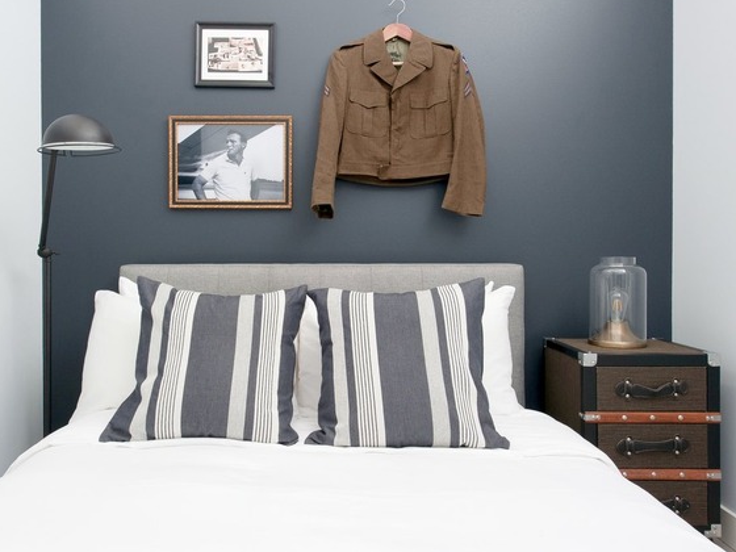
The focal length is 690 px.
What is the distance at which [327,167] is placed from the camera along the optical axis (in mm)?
2620

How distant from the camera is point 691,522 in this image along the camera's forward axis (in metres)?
2.35

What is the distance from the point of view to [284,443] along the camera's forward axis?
184 cm

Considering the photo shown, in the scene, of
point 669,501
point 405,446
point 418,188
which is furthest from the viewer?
point 418,188

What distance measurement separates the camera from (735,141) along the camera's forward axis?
98.4 inches

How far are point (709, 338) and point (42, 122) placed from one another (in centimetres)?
268

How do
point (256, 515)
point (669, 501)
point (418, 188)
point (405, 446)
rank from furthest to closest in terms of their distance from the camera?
point (418, 188), point (669, 501), point (405, 446), point (256, 515)

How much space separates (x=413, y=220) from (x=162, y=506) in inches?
68.6

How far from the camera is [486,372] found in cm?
228

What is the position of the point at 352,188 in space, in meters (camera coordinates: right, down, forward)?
(-0.06, -0.35, 2.76)

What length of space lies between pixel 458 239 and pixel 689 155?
0.93 metres

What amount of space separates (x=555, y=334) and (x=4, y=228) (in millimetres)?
2145

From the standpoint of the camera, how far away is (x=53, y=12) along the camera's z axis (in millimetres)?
2667

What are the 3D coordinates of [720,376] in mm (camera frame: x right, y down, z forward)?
(1257, 362, 2555)

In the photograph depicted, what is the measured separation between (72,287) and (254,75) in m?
1.11

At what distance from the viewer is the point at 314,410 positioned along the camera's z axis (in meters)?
2.09

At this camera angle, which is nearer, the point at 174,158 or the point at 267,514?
the point at 267,514

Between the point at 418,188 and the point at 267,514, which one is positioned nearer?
the point at 267,514

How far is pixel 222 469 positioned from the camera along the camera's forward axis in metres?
1.56

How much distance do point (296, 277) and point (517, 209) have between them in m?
0.93

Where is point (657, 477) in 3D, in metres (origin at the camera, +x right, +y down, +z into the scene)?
(0.96, 0.67, 2.35)

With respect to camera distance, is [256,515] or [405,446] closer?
[256,515]

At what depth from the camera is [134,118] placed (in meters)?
2.69
